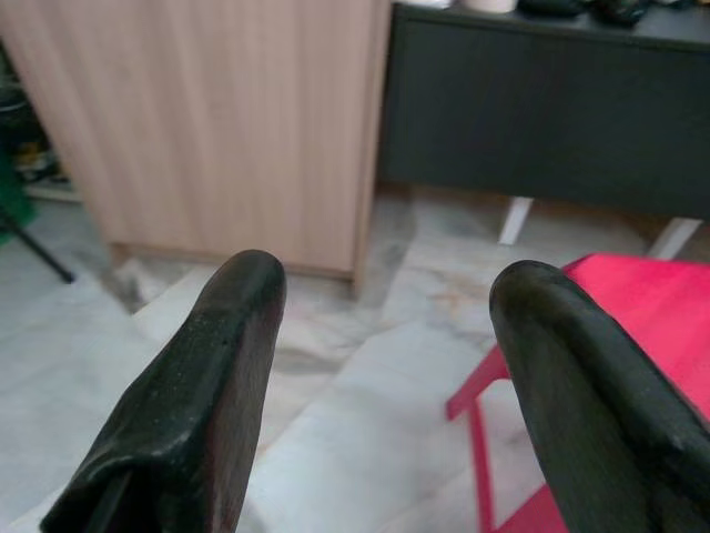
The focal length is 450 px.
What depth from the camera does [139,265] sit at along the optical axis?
109.7 cm

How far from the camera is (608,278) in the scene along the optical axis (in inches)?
20.65

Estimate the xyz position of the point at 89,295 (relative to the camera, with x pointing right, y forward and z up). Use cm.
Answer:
(-60.9, 102.2, -7.5)

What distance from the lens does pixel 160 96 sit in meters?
0.756

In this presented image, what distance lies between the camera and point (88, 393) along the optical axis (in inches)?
33.68

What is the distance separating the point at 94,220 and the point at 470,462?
913mm

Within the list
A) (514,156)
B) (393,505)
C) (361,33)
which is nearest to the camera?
(361,33)

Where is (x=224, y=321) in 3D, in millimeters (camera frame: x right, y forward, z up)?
(-21, 71, -9)

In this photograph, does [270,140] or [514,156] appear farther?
[514,156]

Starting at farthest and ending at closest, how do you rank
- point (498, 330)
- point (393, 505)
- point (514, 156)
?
point (514, 156) → point (393, 505) → point (498, 330)

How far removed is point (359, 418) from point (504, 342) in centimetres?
80.9

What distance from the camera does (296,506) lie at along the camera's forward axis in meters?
0.748

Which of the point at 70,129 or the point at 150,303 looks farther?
the point at 150,303

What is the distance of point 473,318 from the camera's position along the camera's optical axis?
1.060 meters

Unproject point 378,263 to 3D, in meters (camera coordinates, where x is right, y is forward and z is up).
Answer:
(0.055, 1.166, -0.002)

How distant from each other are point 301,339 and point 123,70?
59.6cm

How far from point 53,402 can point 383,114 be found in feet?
2.752

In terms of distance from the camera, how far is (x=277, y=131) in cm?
77.9

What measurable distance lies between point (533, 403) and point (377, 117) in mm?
733

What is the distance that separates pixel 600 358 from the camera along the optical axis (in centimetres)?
6.8

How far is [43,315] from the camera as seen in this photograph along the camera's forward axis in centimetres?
97.3

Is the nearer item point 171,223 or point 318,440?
point 318,440

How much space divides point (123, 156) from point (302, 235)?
36.9cm
